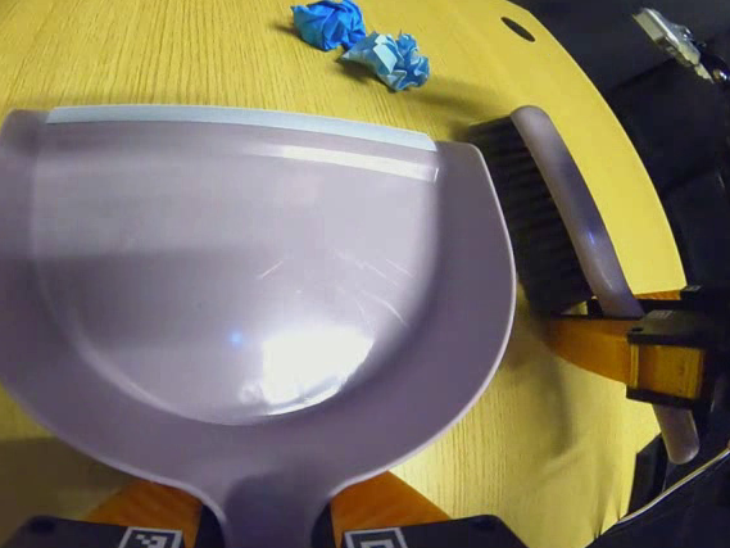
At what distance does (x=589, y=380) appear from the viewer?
0.734 feet

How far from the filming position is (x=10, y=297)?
9.7 cm

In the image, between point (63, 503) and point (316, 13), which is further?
point (316, 13)

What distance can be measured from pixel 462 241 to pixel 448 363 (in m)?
0.058

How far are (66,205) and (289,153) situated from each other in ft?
0.298

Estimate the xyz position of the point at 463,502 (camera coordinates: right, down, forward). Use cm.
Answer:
(5.4, 11.8, 16.3)

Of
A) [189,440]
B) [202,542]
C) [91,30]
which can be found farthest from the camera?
[91,30]

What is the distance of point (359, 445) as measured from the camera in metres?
0.117

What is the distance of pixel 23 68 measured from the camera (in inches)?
4.95

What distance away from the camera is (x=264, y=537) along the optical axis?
0.088 metres

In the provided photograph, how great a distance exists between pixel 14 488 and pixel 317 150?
18.9cm

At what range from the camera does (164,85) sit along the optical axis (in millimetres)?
158

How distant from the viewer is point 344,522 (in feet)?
0.278

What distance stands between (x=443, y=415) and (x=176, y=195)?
128 millimetres

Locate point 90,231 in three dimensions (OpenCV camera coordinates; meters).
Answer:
(-0.097, -0.019, 0.123)

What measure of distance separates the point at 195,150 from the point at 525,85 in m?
0.307

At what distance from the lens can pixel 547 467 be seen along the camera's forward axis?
0.193 meters

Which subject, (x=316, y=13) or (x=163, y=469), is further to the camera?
(x=316, y=13)

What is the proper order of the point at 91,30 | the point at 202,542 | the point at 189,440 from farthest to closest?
the point at 91,30, the point at 189,440, the point at 202,542

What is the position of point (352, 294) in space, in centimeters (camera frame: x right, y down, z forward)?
(-0.5, 0.9, 15.4)

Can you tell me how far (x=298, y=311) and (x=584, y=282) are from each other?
0.149 m

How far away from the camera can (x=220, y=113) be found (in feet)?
0.469

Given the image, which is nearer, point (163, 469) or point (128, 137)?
point (163, 469)
